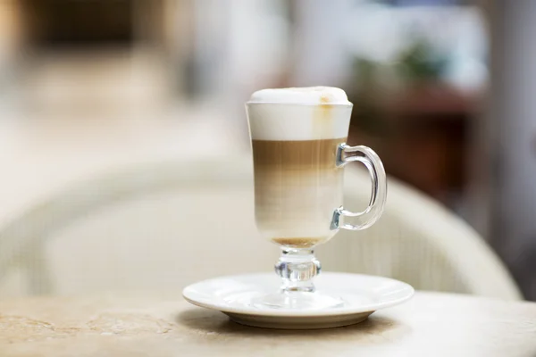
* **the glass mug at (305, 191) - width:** 3.6 inches
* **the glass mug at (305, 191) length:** 5.6 inches
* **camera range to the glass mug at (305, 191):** 38.6 inches
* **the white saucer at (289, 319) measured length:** 6.3 inches
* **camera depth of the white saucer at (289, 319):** 36.3 inches
